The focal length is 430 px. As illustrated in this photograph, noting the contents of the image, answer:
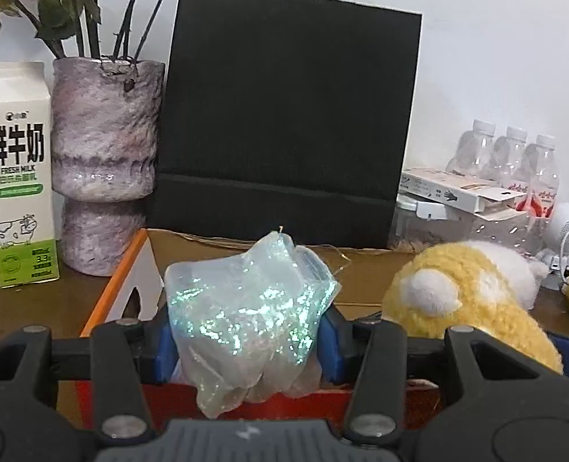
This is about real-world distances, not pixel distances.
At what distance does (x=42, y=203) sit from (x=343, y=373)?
38.5 centimetres

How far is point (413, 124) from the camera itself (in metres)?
0.545

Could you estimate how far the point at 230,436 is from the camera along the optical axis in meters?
0.060

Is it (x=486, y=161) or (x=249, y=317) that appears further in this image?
(x=486, y=161)

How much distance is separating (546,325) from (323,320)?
1.591 feet

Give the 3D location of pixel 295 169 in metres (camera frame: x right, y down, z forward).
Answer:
(0.011, -0.063, 0.430)

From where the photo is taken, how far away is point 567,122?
56.5cm

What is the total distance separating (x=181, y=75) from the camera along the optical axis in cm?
38.9

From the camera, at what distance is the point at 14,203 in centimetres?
36.1

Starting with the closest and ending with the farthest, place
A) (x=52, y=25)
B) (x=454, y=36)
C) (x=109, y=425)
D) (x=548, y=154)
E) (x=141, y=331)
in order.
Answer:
(x=109, y=425) < (x=141, y=331) < (x=52, y=25) < (x=454, y=36) < (x=548, y=154)

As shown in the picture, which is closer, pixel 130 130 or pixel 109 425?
pixel 109 425

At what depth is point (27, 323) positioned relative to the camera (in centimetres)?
33.8

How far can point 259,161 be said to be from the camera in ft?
1.393

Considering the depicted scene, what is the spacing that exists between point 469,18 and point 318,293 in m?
0.539

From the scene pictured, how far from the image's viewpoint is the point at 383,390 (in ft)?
0.248

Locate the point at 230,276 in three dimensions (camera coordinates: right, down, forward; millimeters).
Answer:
(-18, 15, 138)

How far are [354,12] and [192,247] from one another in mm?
292
